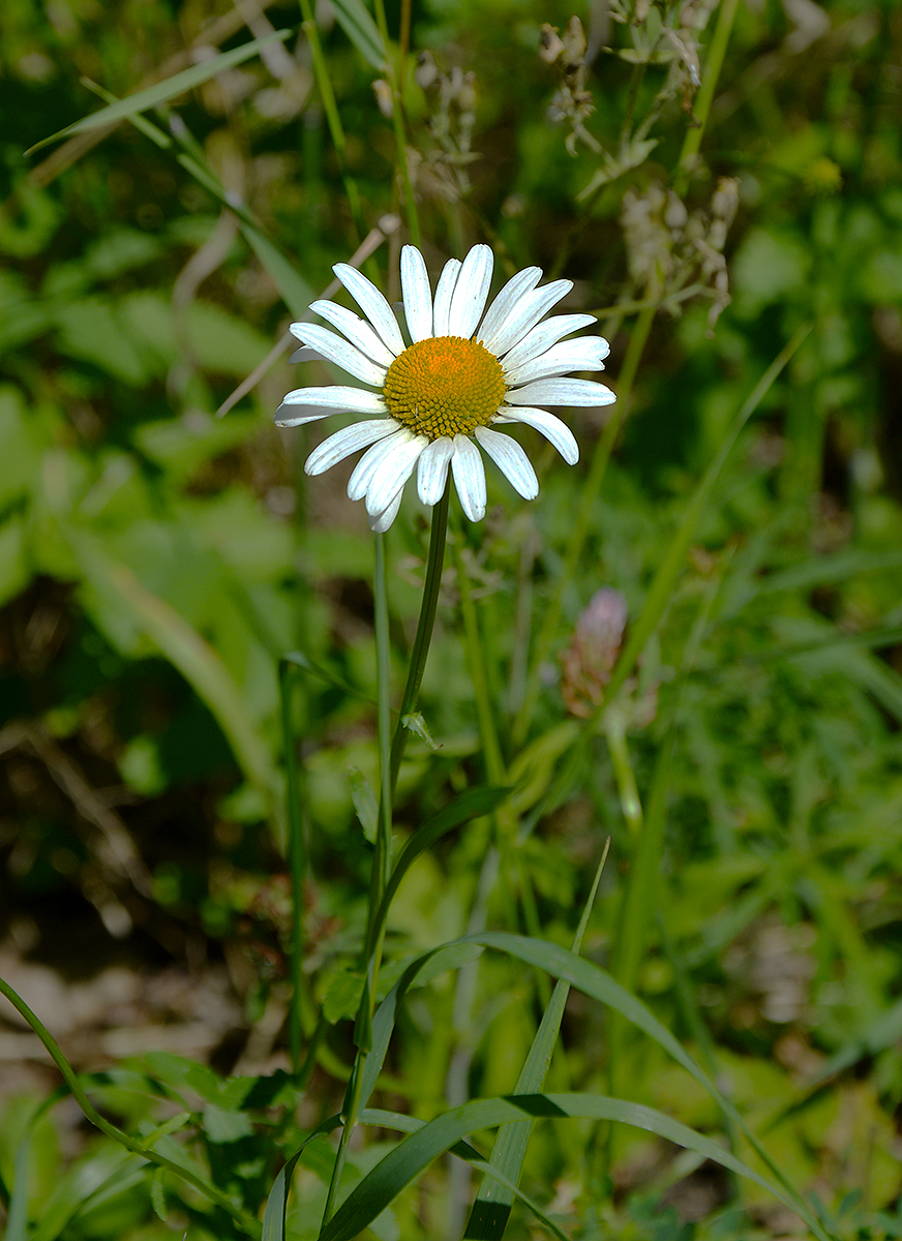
For a 3.4 cm opening, is the daisy flower narrow enough?
=> no
How wide should I open the fingers to get around the yellow disc floret?
=> 1.7 cm
What depth does the camera see the grass blade at pixel [163, 89] at?
=> 22.5 cm
Give me the width of the long green grass blade at pixel [528, 1085], please.
=> 0.5 cm
